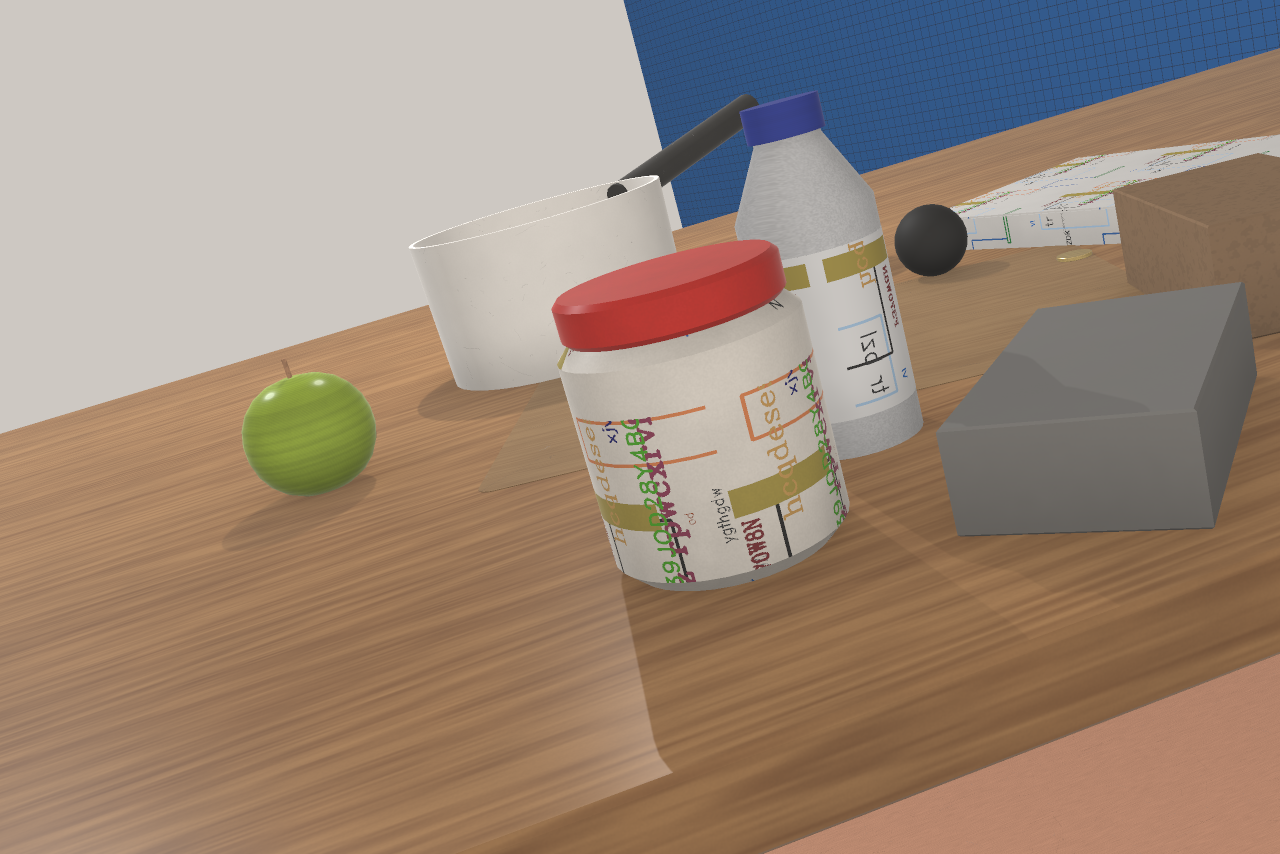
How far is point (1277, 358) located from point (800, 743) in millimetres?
267

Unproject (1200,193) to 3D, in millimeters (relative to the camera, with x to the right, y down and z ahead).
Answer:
(240, -100, 522)

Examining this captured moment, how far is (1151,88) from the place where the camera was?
1.379 metres

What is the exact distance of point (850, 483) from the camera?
441 mm

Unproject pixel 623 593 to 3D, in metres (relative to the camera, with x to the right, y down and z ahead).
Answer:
(-0.005, 0.055, 0.401)

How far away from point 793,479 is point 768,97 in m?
5.017

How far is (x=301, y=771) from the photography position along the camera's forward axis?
13.45 inches

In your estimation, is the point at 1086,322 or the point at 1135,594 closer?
the point at 1135,594

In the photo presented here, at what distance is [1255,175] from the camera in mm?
527

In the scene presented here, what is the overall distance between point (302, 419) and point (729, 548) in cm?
30.0

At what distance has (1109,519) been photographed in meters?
0.346

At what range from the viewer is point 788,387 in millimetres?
371

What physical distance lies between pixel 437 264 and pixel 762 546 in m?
0.433

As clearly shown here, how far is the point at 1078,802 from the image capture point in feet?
4.545

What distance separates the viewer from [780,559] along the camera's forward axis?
376mm

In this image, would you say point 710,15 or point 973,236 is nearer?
point 973,236

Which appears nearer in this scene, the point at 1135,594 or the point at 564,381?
the point at 1135,594
